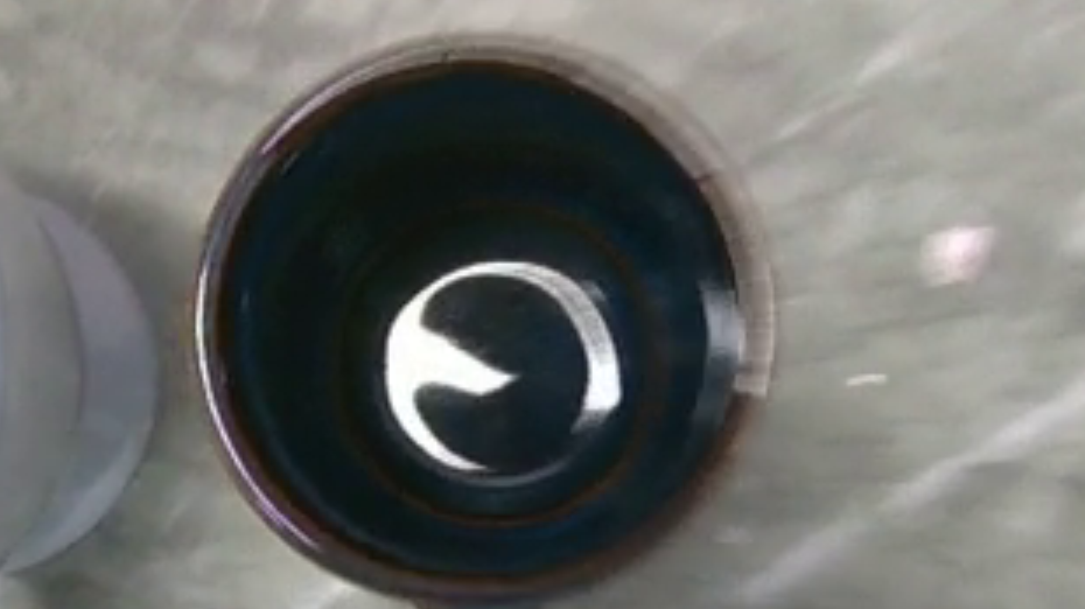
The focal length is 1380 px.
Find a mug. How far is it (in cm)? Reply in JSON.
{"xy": [481, 327], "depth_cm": 22.1}
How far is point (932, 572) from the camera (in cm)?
23.6
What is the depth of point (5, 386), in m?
0.14
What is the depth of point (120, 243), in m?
0.23
